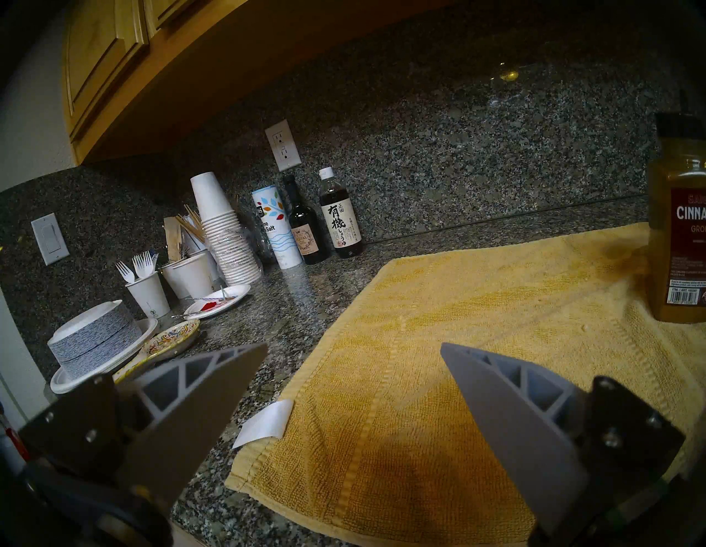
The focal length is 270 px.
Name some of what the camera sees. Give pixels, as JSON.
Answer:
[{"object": "cinnamon jar", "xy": [679, 229]}]

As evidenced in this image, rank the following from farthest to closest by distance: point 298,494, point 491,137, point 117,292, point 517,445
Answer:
point 117,292, point 491,137, point 298,494, point 517,445

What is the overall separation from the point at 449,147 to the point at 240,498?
63.3 cm

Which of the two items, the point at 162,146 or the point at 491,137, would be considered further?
the point at 162,146

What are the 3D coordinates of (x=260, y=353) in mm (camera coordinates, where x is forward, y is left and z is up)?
(104, 36, -31)

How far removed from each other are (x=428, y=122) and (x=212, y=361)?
0.601m

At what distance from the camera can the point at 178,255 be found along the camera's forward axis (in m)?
0.747

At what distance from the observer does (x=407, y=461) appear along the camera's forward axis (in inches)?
6.08

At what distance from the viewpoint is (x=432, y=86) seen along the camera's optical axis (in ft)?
1.640

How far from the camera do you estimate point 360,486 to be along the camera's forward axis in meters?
0.147

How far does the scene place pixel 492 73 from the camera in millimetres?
454

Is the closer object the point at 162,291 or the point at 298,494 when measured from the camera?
the point at 298,494

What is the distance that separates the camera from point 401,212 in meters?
0.629

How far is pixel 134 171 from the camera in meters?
0.690

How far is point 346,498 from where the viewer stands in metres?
0.142

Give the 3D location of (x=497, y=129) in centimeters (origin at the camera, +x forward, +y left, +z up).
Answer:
(49.5, -29.2, 29.0)

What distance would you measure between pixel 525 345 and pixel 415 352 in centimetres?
9.4

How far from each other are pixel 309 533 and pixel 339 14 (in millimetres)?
661
